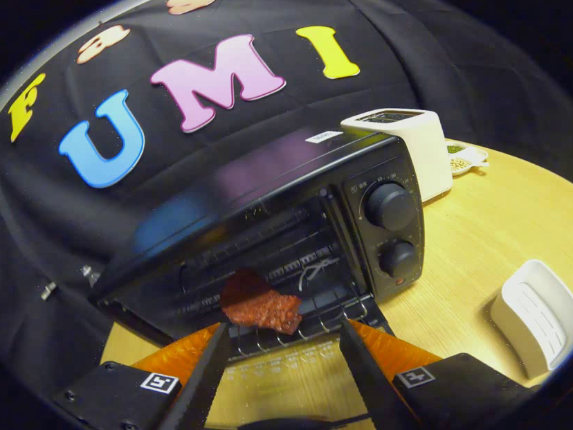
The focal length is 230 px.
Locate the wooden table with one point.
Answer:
(495,225)

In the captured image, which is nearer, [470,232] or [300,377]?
[300,377]

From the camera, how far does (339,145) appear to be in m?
0.148

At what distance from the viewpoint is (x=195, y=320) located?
245mm

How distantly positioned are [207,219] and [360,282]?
13.4 centimetres

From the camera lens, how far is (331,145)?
157 mm

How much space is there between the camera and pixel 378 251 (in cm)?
15.7

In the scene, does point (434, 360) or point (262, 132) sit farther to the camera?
point (262, 132)

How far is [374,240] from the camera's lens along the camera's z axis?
0.490ft

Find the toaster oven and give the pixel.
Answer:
[273,233]

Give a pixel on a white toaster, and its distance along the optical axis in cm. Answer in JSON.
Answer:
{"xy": [419, 149], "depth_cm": 27.1}

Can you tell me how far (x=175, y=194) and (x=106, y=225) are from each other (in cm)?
29.0

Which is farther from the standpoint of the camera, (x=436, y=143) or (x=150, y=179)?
(x=150, y=179)

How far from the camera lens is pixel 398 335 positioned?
172mm

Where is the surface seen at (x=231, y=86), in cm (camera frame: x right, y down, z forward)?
(-15.9, -44.9, 56.3)

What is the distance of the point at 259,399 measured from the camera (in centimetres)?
15.6

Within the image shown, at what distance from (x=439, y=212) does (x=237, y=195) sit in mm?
303

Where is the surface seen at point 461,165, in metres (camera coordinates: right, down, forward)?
(0.351, -0.123, 0.344)

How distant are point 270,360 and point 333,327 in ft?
0.326

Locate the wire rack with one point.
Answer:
[315,322]

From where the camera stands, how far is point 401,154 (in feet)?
0.408

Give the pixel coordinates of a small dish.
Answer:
(465, 147)
